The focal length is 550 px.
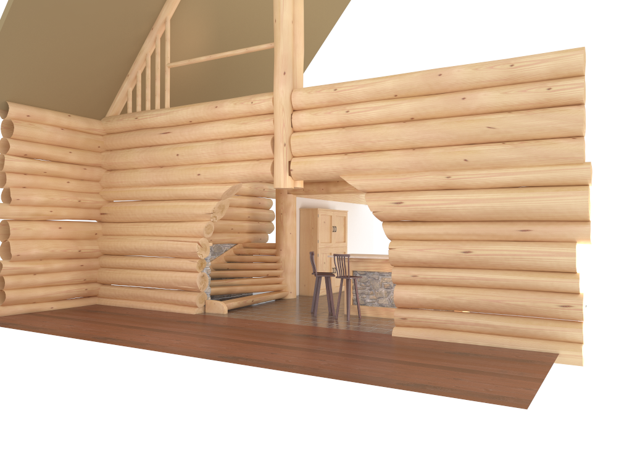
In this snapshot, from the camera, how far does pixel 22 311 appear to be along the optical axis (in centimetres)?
1148

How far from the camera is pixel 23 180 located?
37.5ft

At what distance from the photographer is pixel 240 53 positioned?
11.3 m

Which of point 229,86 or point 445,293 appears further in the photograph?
point 229,86

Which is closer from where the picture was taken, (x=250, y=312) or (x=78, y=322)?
(x=78, y=322)

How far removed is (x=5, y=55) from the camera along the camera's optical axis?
34.5 feet

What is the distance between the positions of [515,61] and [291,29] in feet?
14.0

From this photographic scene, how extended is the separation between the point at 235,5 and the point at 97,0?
12.0 feet

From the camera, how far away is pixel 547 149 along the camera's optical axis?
26.8 feet

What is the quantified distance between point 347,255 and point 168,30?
6511 mm

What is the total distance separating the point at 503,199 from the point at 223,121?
19.3 feet

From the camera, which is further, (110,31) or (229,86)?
(229,86)

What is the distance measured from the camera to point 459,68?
886 centimetres

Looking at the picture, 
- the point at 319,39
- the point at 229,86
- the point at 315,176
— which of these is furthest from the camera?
the point at 319,39

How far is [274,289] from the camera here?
14082 mm

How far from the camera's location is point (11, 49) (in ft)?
34.5

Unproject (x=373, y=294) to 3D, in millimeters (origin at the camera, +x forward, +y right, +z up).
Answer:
(11451, 1207, -1207)

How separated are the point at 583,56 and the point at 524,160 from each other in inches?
65.6

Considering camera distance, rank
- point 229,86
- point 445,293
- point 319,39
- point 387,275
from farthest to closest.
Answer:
point 319,39
point 229,86
point 387,275
point 445,293

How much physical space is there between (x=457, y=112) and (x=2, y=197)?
927 cm

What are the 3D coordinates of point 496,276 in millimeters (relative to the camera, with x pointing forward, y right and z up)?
(8534, 2815, -621)

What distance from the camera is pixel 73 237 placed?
12.6m

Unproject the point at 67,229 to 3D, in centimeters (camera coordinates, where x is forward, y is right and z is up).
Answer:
(1240, -563, 17)
